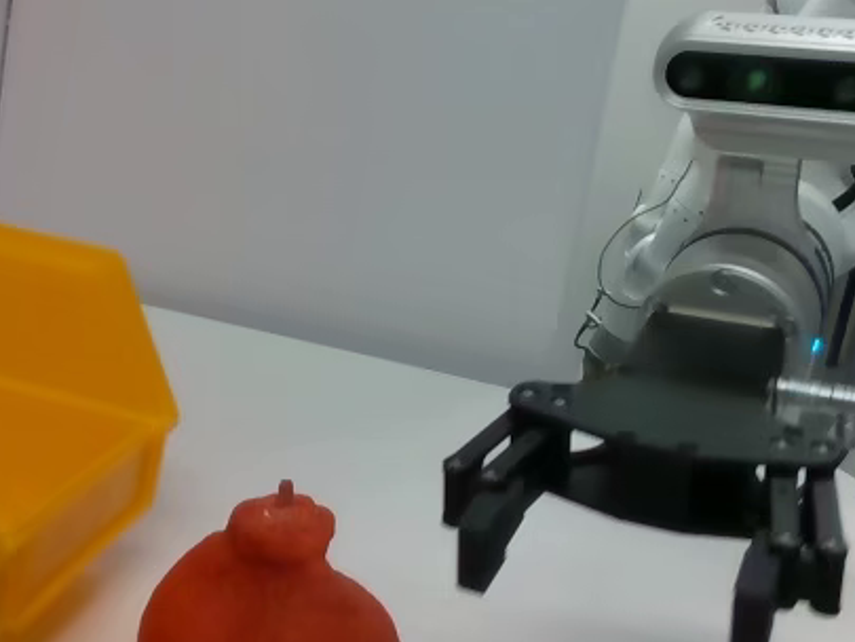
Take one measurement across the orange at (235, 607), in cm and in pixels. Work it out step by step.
Real size ≈ 7.7 cm
Opposite edges: (146, 607), (385, 607)
Size in the image = 385 - 146 = 239 px
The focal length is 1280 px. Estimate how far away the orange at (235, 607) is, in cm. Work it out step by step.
Distance from the camera = focal length · real size / size in the image = 1280 · 7.7 / 239 = 41.2 cm
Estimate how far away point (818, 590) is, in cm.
34.1
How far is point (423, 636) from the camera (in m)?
0.509
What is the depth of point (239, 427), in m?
0.690
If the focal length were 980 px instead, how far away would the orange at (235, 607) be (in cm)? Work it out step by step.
Distance from the camera = focal length · real size / size in the image = 980 · 7.7 / 239 = 31.6 cm
